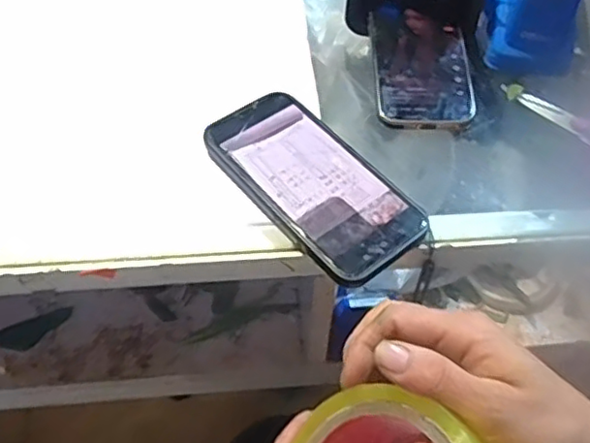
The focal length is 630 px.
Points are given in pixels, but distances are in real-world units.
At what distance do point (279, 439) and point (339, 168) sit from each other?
18.0 cm

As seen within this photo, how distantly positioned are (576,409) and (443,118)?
0.761ft

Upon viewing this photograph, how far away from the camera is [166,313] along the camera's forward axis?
55.4cm

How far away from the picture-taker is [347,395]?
31.0 cm

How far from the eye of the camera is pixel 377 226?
1.305 feet

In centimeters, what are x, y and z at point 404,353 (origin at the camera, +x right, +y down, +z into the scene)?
(5.1, 6.0, 29.0)

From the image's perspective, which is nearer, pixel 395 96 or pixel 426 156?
pixel 395 96

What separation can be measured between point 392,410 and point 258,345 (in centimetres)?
25.8

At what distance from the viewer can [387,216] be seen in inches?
15.84

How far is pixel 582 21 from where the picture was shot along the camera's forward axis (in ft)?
1.971

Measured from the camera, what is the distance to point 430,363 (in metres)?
0.286

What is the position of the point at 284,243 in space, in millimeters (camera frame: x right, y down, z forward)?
(-6, 14, 406)

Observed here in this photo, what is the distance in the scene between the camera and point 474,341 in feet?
0.965

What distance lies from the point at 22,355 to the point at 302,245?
0.284 metres

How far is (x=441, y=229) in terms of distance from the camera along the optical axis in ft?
1.346

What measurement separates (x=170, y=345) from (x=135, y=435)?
61.2cm

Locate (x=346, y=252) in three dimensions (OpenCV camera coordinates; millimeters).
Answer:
(32, 18, 383)

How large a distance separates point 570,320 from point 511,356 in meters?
0.310

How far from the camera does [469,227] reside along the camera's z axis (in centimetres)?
41.5
